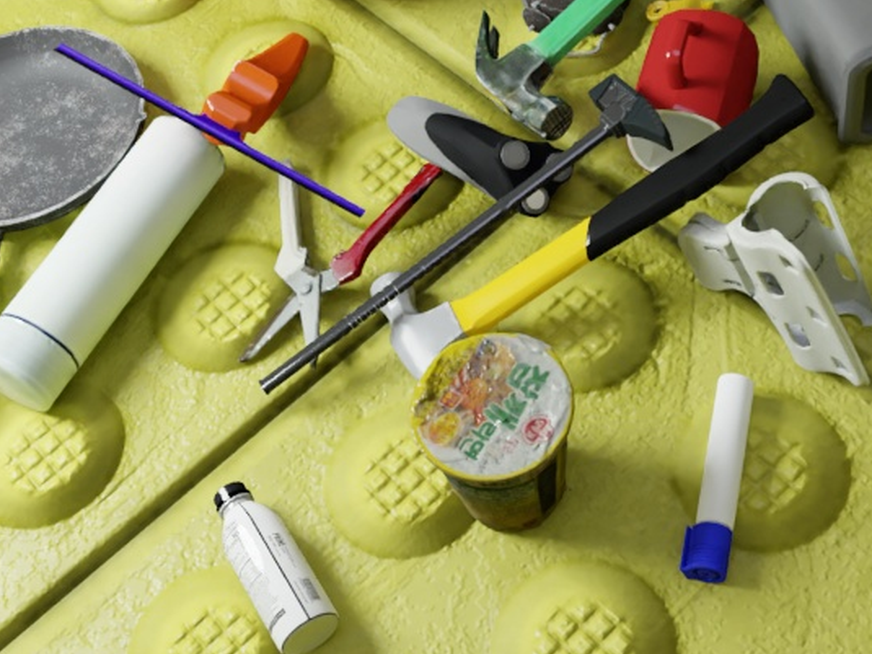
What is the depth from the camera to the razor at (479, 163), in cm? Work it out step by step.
Edge pixels: (390, 108), (557, 189)
Physical size across the line of sight ≈ 13.8 cm
Apparent size = sqrt((557 - 390)^2 + (189 - 108)^2) = 186 px
Focal length ≈ 1500 px
Distance from the camera = focal length * physical size / apparent size = 1500 * 13.8 / 186 = 111.3 cm
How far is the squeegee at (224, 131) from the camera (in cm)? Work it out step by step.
Edge pixels: (59, 44), (364, 210)
Physical size across the line of sight ≈ 26.5 cm
Apparent size = sqrt((364 - 59)^2 + (210 - 44)^2) = 347 px
Distance from the camera = focal length * physical size / apparent size = 1500 * 26.5 / 347 = 114.6 cm
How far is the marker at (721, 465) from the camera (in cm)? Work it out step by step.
Edge pixels: (734, 373), (701, 581)
Physical size across the line of sight ≈ 13.2 cm
Apparent size = sqrt((734 - 701)^2 + (581 - 373)^2) = 211 px
Distance from the camera = focal length * physical size / apparent size = 1500 * 13.2 / 211 = 93.8 cm
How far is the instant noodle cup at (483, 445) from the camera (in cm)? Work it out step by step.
Edge pixels: (492, 332), (493, 530)
Physical size across the line of sight ≈ 12.2 cm
Apparent size = sqrt((493 - 492)^2 + (530 - 332)^2) = 198 px
Distance from the camera = focal length * physical size / apparent size = 1500 * 12.2 / 198 = 92.4 cm
